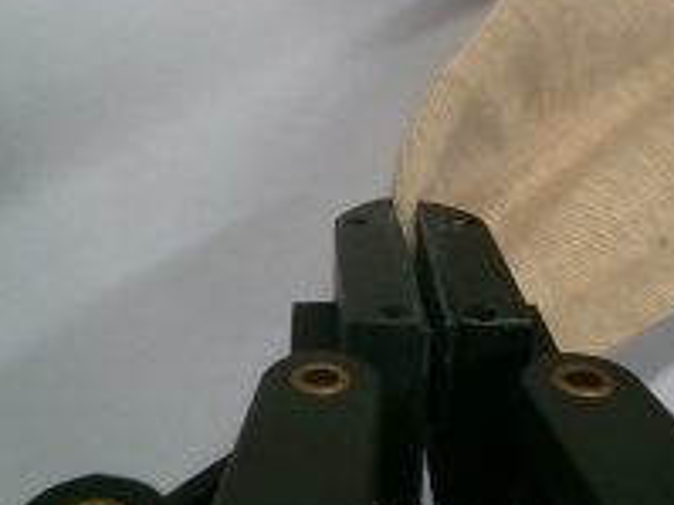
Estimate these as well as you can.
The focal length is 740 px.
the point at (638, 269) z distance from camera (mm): 127
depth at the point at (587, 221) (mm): 131
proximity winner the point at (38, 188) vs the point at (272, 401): point at (272, 401)
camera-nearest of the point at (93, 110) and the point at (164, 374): point at (164, 374)
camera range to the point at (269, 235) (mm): 136
